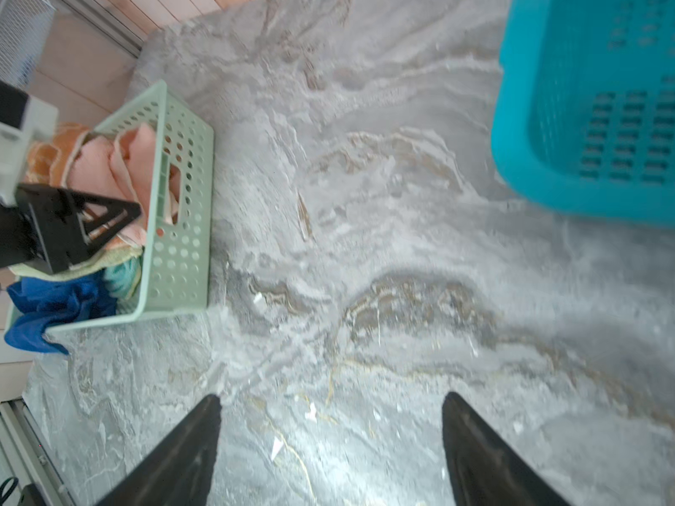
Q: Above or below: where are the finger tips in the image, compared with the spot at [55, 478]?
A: above
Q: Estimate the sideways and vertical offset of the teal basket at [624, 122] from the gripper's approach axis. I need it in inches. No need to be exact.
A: right by 8 inches; up by 3 inches
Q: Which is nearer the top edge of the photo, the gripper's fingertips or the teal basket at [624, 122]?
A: the teal basket at [624, 122]
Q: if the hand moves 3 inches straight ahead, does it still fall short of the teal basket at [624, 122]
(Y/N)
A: Y
